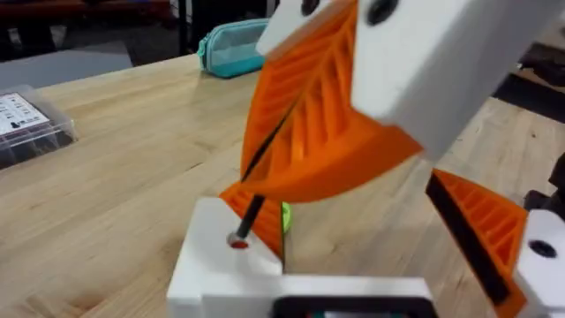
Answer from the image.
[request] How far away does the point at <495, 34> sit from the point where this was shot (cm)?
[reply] About 9.7cm.
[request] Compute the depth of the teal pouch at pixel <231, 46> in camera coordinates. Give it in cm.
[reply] Depth: 65.6cm.
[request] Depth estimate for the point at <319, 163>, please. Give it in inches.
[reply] Approximately 4.5in.
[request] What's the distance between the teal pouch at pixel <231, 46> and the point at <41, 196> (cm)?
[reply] It comes to 44.0cm.
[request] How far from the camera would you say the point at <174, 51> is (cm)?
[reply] It's about 271.8cm away.
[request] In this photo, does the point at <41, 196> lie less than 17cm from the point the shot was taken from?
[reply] Nope.
